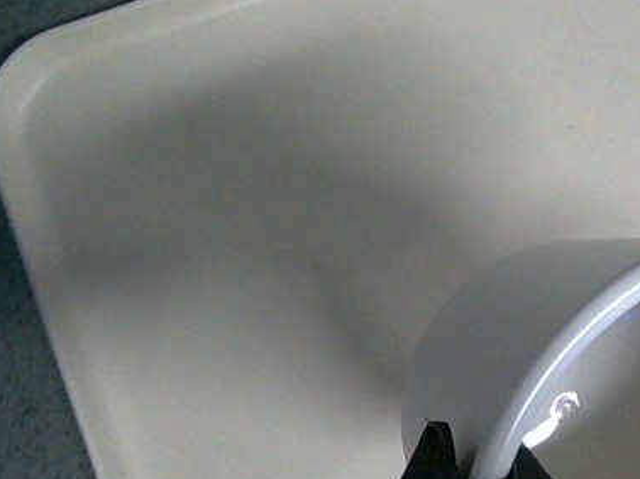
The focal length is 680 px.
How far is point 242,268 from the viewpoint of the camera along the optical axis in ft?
0.73

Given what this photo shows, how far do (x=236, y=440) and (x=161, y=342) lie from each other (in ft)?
0.13

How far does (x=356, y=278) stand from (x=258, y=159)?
51 mm

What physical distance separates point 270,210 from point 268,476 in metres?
0.09

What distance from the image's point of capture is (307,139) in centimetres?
23.0

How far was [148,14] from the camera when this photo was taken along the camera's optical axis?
0.24 meters

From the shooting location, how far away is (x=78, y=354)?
0.22 metres

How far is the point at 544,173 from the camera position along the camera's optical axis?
0.22 metres

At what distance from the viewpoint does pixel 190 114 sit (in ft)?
0.77

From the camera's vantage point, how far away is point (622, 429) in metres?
0.16

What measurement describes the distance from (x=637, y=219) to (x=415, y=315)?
8.2 centimetres

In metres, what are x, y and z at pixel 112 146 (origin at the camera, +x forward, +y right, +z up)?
(0.232, -0.066, 0.029)

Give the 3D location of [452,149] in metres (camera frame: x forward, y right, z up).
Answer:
(0.227, 0.045, 0.030)

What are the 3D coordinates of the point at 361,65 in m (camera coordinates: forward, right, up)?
(0.235, 0.015, 0.058)

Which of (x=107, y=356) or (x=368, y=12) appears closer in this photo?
(x=107, y=356)

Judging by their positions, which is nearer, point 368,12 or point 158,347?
point 158,347

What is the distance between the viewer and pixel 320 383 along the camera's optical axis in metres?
0.21

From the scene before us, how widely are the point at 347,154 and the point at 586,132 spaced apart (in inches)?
3.21

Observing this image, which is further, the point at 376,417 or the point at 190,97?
the point at 190,97

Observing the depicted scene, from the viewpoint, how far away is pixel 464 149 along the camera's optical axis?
227 mm

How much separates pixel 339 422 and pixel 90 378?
78 millimetres
